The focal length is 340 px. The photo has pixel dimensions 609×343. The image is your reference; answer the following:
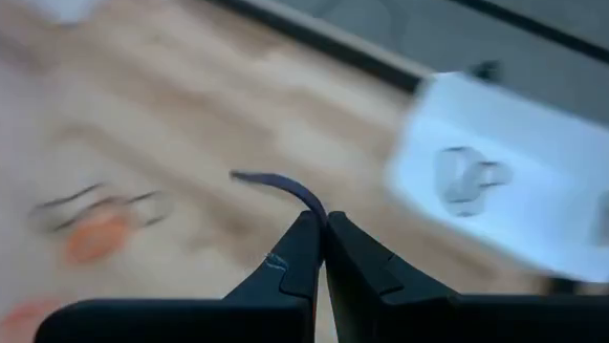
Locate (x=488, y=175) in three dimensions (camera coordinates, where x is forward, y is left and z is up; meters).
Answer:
(0.381, -0.203, -0.005)

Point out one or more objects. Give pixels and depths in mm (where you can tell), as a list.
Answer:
- dark rubber band (280, 184)
- white basket (516, 184): 377 mm

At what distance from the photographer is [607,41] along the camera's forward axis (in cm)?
129.1

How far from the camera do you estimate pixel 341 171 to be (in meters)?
0.390

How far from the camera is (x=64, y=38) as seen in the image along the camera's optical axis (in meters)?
0.458

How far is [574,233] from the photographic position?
1.104 feet

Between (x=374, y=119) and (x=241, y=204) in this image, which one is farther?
(x=374, y=119)

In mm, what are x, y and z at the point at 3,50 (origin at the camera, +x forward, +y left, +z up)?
(453, 414, 166)

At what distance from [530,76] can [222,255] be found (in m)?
1.374

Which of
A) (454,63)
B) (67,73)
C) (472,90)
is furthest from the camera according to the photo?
(454,63)

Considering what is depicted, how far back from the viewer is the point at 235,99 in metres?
0.422

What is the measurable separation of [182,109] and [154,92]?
4.7 cm

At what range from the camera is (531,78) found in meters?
1.275

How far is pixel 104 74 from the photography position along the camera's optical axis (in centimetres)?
43.7

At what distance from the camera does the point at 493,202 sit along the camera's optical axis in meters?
0.371

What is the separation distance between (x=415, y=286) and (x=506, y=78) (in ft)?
4.801

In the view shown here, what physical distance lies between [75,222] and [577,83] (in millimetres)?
1579
